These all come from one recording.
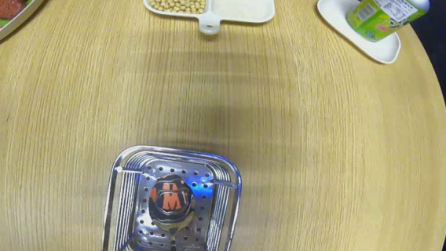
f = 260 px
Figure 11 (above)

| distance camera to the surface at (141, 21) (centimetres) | 27.0 |
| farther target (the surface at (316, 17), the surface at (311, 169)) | surface at (316, 17) |
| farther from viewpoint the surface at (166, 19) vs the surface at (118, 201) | surface at (166, 19) |
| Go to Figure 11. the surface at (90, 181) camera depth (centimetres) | 21.3 |
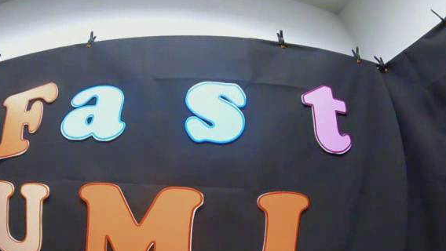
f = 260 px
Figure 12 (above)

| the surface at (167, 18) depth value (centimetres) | 107.0 |
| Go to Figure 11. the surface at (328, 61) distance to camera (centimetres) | 28.3 |
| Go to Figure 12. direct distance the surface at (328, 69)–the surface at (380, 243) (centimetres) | 72.4 |
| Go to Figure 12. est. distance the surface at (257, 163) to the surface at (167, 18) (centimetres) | 84.1 |
